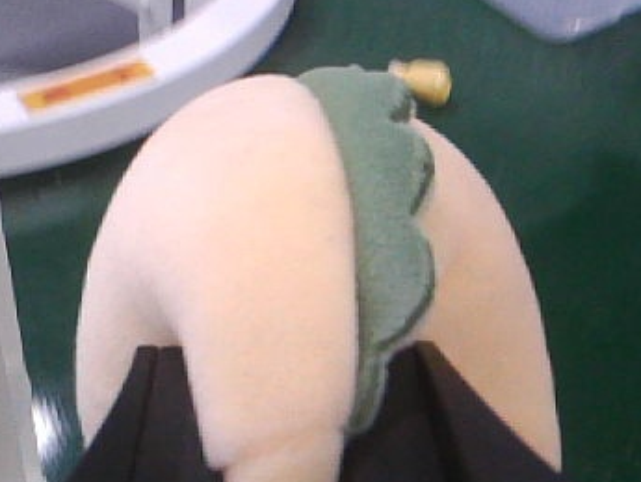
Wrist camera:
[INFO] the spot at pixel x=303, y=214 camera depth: 0.11 m
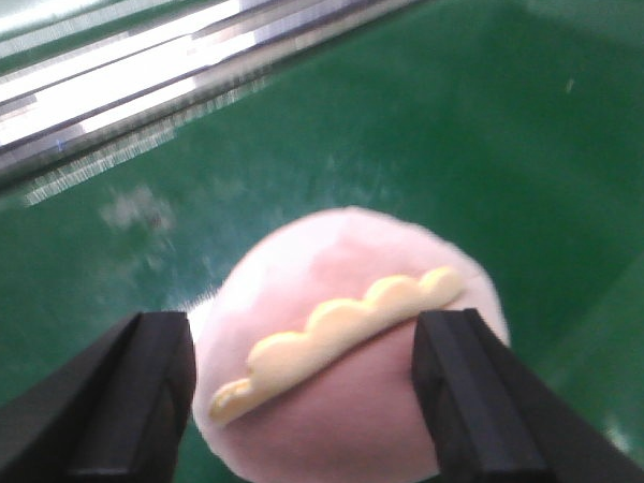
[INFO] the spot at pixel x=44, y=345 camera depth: 0.20 m
